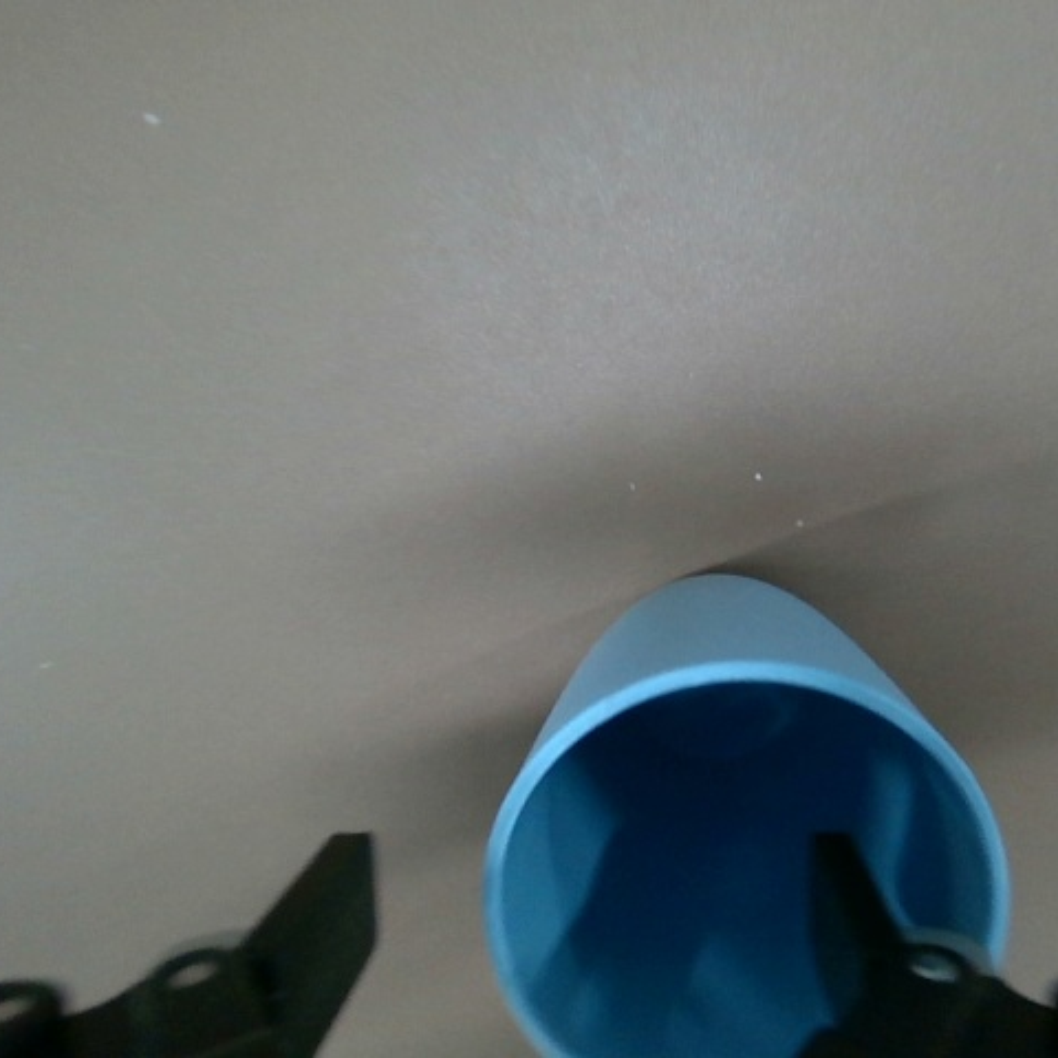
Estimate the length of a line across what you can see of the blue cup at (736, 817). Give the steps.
Physical size ≈ 7.7 cm
Opposite edges: (487, 929), (934, 730)
Size in the image = √((934 - 487)² + (929 - 730)²) = 489 px
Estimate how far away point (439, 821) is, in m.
0.24
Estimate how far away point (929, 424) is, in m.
0.22
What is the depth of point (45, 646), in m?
0.24
